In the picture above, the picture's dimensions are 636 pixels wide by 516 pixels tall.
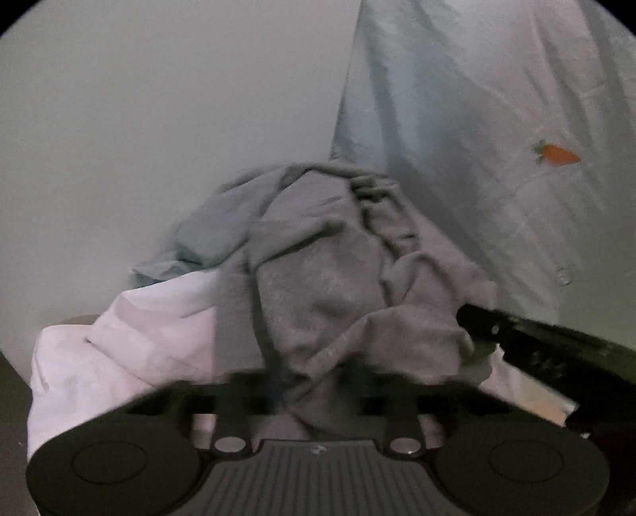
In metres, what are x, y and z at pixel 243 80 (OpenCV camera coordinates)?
(-0.062, -0.167, 0.190)

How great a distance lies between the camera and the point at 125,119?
5.39 inches

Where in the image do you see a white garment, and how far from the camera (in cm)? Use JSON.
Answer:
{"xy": [119, 341], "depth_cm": 17.5}

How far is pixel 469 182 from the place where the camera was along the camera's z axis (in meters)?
0.34

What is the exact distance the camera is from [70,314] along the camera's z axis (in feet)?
0.54

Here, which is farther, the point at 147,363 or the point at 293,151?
the point at 293,151

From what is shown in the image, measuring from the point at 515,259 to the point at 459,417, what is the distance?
0.39 m

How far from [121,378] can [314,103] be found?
305 millimetres

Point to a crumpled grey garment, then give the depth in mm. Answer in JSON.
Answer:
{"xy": [326, 286], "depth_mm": 156}

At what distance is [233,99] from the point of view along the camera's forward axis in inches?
7.70

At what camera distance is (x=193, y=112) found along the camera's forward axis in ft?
0.57

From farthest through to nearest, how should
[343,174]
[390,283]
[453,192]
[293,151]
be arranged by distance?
1. [453,192]
2. [293,151]
3. [343,174]
4. [390,283]

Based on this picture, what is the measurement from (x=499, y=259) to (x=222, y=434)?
0.42 meters

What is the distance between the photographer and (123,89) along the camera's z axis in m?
0.12

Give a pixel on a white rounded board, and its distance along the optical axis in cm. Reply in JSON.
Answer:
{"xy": [159, 119], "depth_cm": 15.7}

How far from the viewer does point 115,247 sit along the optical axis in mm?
179

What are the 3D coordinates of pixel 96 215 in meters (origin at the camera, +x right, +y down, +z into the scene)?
(-0.152, -0.049, 0.155)

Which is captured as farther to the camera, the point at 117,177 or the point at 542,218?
the point at 542,218

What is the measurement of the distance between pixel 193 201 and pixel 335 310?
0.15 metres

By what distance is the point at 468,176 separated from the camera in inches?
13.12
